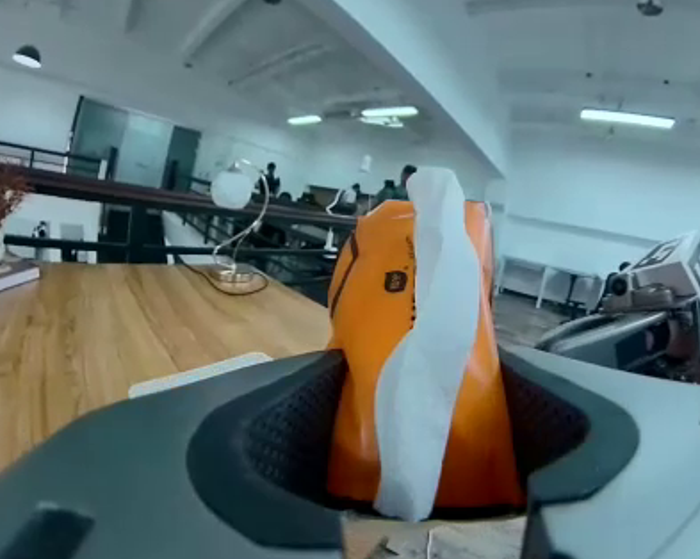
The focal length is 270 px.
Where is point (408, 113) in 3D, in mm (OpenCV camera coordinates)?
(975, -2975, 4145)

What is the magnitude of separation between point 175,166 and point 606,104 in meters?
8.619

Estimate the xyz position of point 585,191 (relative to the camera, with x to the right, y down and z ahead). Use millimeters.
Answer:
(4007, -1356, 3358)

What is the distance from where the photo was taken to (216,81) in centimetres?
515.7

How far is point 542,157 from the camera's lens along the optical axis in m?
3.727

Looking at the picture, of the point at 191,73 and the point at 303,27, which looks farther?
the point at 191,73

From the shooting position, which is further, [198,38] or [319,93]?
[319,93]

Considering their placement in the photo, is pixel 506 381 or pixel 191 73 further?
pixel 191 73

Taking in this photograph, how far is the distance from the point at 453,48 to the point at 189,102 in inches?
233.28

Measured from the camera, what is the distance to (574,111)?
112.05 inches

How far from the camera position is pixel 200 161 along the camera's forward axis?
19.328 feet

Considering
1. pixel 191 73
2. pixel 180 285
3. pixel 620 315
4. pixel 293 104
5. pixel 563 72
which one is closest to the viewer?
pixel 620 315

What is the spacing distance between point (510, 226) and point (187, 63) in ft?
25.201

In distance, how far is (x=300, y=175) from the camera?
22.910 feet

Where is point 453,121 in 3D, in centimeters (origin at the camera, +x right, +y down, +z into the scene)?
(106.1, -166.0, 238.1)

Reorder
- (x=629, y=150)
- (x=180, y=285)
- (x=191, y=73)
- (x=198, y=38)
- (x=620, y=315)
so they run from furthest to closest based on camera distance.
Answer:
1. (x=191, y=73)
2. (x=198, y=38)
3. (x=629, y=150)
4. (x=180, y=285)
5. (x=620, y=315)

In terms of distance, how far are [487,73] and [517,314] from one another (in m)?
3.616

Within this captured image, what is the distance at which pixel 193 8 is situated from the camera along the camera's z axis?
2811 mm

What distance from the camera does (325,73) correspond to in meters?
4.365

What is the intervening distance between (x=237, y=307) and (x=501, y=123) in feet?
15.222

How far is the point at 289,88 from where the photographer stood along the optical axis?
5348 millimetres

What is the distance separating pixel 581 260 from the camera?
362.9 cm

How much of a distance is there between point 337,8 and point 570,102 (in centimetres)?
399.4
